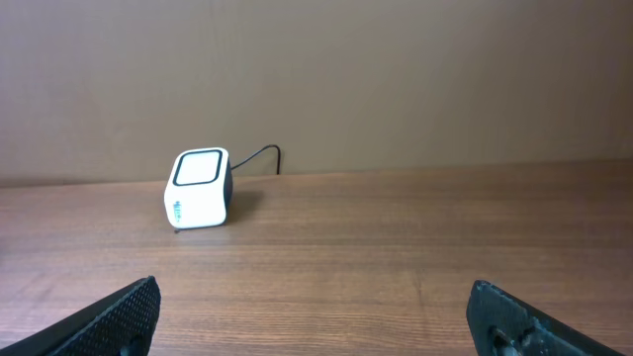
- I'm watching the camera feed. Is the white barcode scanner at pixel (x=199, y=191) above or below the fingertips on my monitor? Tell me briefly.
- The white barcode scanner at pixel (x=199, y=191) appears above the fingertips in the picture.
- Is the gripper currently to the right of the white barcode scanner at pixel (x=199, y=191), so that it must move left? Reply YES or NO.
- YES
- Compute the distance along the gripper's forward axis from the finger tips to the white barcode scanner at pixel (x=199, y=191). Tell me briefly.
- About 34.8 cm along the axis.
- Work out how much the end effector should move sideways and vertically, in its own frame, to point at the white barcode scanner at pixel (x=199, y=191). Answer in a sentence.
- Move the gripper 17.1 cm to the left and 14.5 cm down.
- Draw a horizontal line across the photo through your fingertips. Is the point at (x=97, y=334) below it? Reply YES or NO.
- YES.
